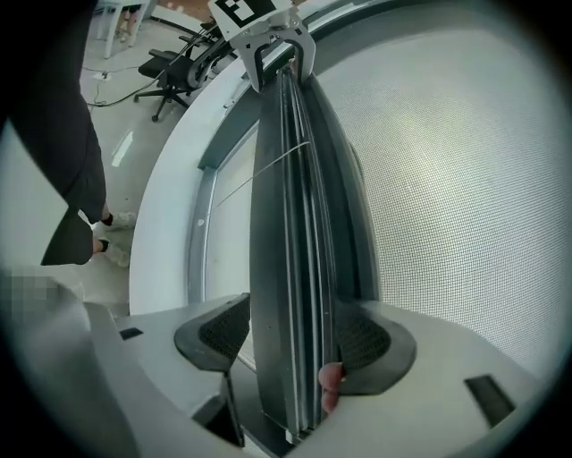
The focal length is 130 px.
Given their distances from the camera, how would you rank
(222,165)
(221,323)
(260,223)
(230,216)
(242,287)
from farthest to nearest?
(222,165), (230,216), (242,287), (260,223), (221,323)

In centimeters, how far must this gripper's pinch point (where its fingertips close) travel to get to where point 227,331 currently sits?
5.0

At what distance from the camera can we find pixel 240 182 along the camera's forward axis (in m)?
0.545

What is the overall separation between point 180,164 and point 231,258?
643mm

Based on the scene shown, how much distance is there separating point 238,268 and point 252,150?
49.9 cm

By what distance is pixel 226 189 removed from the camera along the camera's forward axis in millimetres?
614

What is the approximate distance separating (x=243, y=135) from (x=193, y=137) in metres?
0.430

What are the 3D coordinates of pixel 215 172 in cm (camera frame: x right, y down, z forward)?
(-44.2, -34.6, 72.6)

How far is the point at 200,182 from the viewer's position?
679 mm

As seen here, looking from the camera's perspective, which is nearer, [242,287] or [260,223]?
[260,223]

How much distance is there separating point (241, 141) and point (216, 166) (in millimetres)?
245

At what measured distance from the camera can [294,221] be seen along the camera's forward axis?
5.64 inches

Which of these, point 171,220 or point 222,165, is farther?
point 222,165

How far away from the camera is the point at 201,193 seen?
0.672m

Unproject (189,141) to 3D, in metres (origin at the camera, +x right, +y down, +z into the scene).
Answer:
(-0.621, -0.545, 0.640)

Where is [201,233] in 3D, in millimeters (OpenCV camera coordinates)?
(-462, 26, 643)

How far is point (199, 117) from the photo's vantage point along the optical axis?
68.1cm

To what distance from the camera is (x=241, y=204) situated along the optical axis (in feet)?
1.693

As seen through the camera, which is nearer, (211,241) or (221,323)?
(221,323)

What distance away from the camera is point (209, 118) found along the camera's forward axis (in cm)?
72.4

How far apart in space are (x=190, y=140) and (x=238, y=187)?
0.552 metres

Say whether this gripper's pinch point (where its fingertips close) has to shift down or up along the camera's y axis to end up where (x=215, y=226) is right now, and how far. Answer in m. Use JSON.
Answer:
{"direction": "up", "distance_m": 0.064}

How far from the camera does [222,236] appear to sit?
0.574 metres

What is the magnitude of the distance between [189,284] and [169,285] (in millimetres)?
108

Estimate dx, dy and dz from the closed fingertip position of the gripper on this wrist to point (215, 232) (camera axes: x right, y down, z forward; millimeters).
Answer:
(-352, -38, 511)

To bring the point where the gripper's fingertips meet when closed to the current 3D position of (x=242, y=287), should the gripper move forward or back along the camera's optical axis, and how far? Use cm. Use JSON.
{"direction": "forward", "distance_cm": 34.7}

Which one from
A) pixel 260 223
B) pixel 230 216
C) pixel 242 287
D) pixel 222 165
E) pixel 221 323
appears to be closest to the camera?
pixel 221 323
